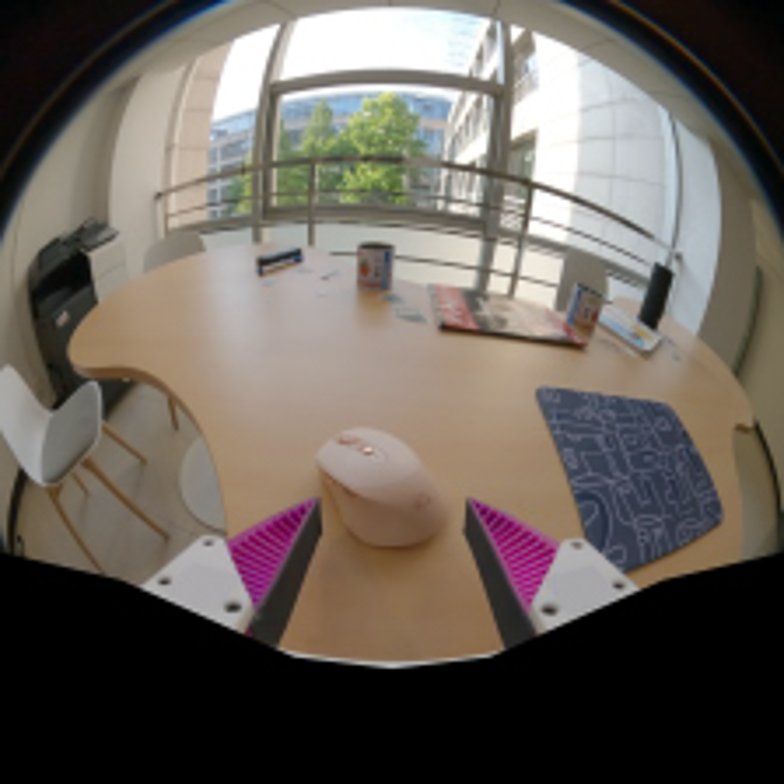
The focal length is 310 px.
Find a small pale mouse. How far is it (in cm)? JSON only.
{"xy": [383, 491], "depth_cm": 18.9}
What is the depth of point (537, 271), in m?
1.75
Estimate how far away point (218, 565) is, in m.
0.08
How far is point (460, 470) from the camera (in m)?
0.26
